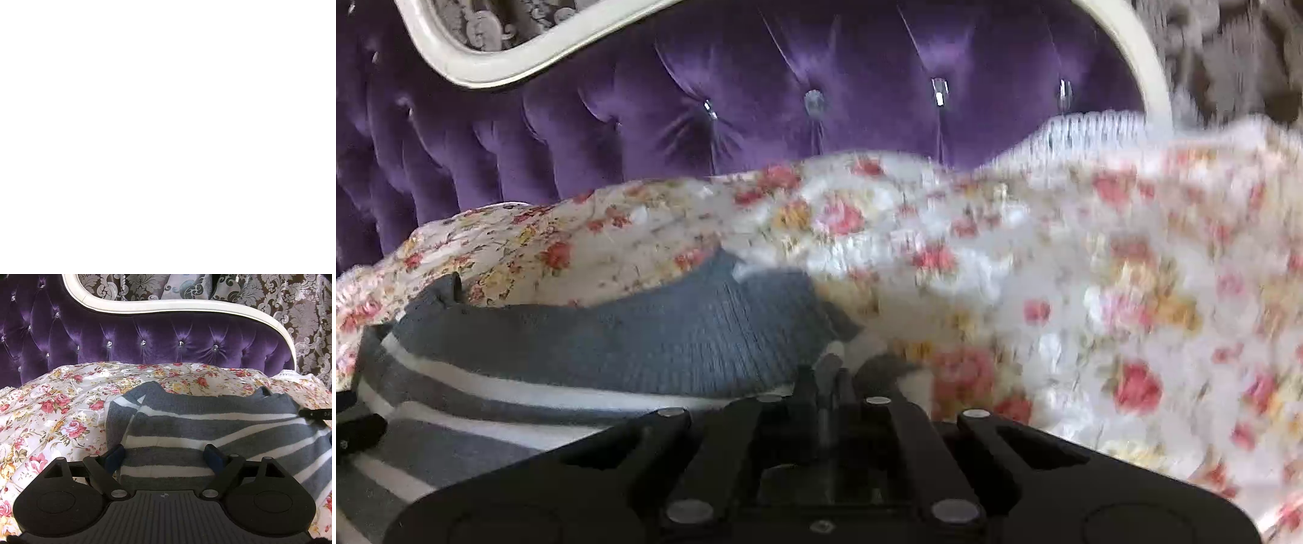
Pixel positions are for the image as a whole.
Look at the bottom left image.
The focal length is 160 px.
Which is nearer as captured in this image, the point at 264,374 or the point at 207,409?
the point at 207,409

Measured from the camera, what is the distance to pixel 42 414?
0.533ft

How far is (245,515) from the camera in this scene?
41 mm

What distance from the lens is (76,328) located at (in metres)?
0.308

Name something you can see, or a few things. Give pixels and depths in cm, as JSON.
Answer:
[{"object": "tufted purple velvet headboard", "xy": [145, 343], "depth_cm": 35.5}, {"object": "floral bedspread", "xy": [52, 414], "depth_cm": 16.9}]

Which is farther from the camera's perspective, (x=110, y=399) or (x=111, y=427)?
(x=110, y=399)

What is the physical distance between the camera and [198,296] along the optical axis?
32.0 cm

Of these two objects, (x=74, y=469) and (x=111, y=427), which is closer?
(x=74, y=469)

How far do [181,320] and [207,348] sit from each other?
0.316ft

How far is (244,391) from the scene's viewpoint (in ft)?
0.895

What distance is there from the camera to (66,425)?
160 millimetres

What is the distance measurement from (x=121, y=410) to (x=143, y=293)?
0.355m

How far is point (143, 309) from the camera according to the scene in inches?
12.98

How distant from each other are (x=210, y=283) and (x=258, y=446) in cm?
40.9

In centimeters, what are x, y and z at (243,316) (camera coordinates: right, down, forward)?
(22.2, -26.9, 33.1)

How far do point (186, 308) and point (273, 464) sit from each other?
1.300ft

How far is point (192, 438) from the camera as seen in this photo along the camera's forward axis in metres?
0.152

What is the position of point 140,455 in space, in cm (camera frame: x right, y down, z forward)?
(-2.0, 3.8, 13.3)
